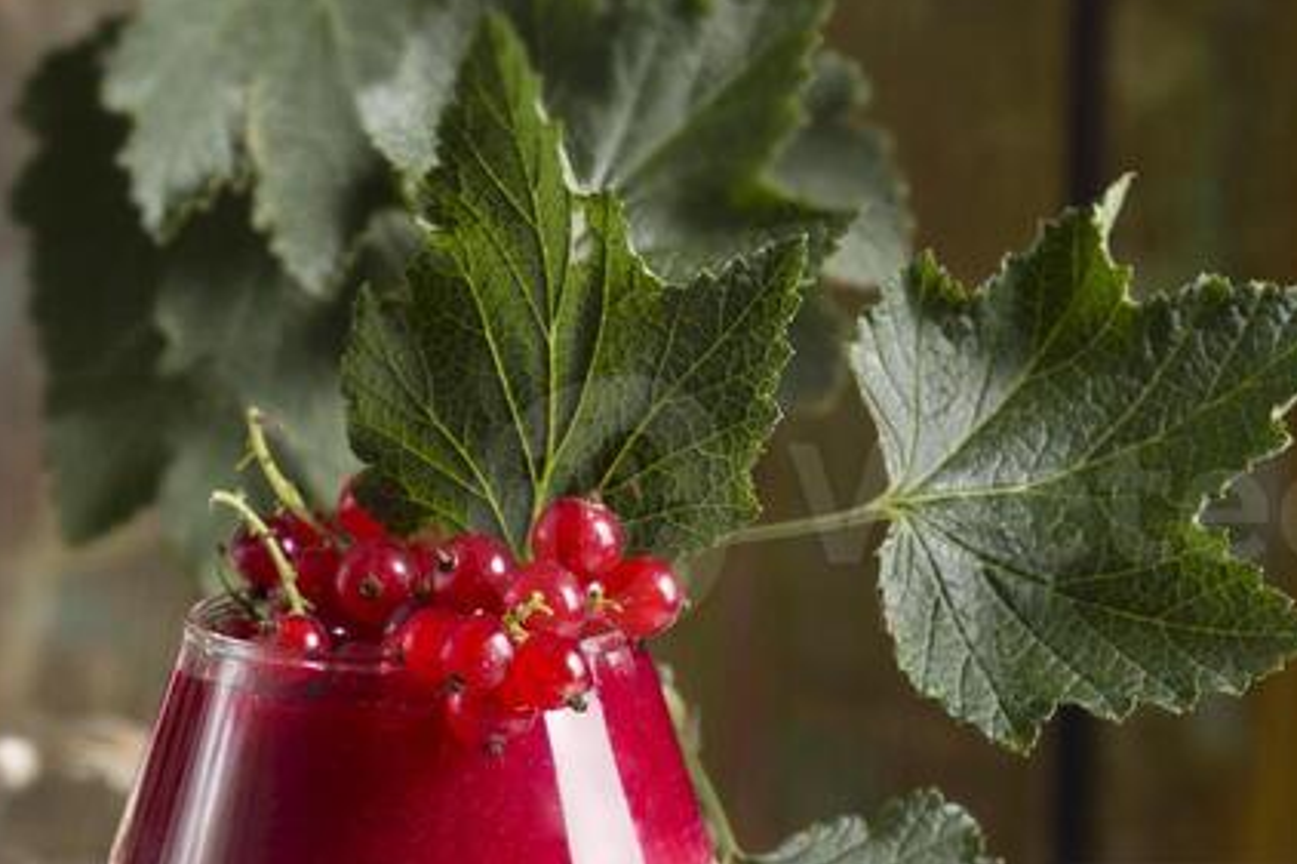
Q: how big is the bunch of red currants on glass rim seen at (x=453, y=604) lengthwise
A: 4.9 cm
